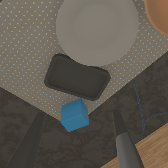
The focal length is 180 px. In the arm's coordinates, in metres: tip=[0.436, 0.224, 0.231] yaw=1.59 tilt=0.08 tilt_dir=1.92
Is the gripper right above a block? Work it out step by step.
Block: pixel (74, 115)
Where the gripper would land: (75, 20)
Gap right in the image ≈ -0.019 m
Gap up in the image ≈ -0.203 m
Image right, in the arm's axes = (cos(yaw), sin(yaw)) = (cos(1.59), sin(1.59)) = (-0.019, 1.000)
Image up, in the arm's axes = (-sin(yaw), cos(yaw)) = (-1.000, -0.019)
Move = gap right × image right + gap up × image up = -0.019 × (-0.019, 1.000) + (-0.203) × (-1.000, -0.019) = (0.203, -0.015) m
Target = tip + move = (0.436, 0.224) + (0.203, -0.015) = (0.639, 0.209) m
Distance to move = √(0.203² + (-0.015)²) = 0.204 m
Lined up (within 0.02 m)? 0.204 ≥ 0.02, so no
